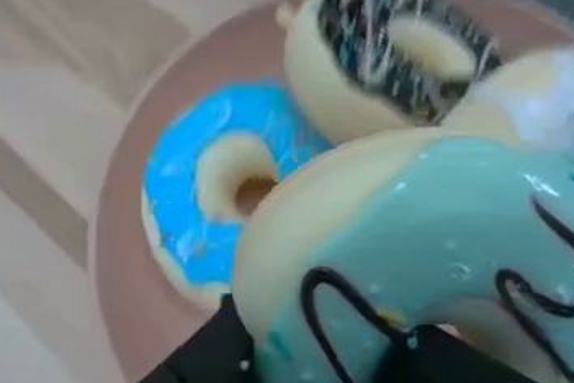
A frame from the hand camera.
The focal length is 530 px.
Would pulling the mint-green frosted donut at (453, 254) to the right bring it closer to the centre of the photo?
no
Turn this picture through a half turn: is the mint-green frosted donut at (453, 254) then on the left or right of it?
left
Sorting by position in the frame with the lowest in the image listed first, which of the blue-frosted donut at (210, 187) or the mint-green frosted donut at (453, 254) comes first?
the mint-green frosted donut
